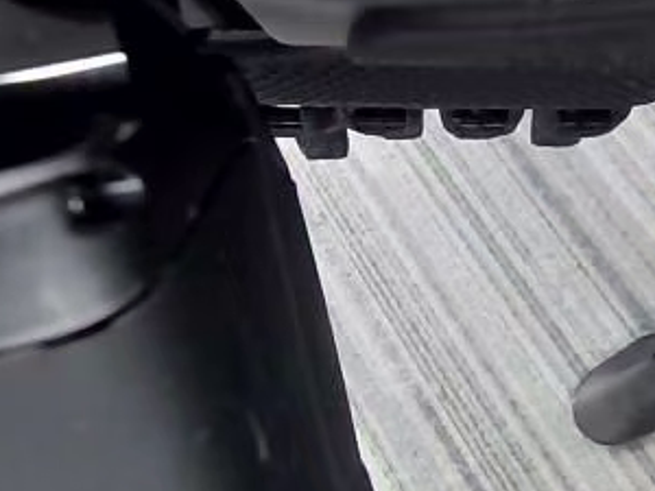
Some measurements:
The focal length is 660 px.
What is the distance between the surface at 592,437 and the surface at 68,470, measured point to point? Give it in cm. 56.0
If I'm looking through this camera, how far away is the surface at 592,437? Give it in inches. 21.1
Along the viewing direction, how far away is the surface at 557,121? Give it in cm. 9.6
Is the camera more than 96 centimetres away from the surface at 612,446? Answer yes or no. No.
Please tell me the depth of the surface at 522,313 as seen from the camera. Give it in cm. 58.2
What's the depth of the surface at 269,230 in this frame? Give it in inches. 2.6
